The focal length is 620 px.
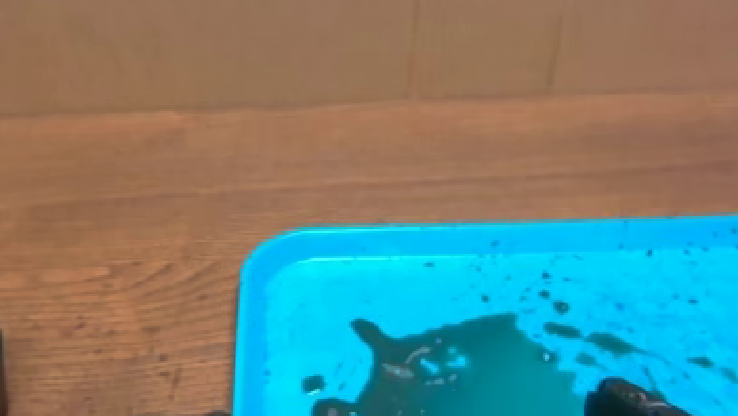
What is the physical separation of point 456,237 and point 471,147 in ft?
0.515

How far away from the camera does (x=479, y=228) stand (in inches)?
16.32

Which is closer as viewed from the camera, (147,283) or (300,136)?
(147,283)

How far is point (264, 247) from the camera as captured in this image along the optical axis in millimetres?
378

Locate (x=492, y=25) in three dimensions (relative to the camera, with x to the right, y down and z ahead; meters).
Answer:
(0.116, -0.174, 0.606)

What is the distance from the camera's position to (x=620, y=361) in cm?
33.8

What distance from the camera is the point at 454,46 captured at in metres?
0.610

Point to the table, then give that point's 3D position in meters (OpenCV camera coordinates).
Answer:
(111, 205), at (-0.191, -0.002, 0.440)

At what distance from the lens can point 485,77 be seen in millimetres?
632

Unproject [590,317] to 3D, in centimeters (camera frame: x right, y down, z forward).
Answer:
(12.1, 6.1, 36.6)

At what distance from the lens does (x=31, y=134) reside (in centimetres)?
53.3

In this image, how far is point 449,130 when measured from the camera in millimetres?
576

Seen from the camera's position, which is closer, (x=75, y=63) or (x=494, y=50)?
(x=75, y=63)

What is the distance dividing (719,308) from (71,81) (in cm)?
54.3

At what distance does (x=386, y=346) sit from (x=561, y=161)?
0.271 meters

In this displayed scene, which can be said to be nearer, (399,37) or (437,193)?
(437,193)

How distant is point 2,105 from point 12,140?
0.061 m

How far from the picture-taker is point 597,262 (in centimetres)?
41.1
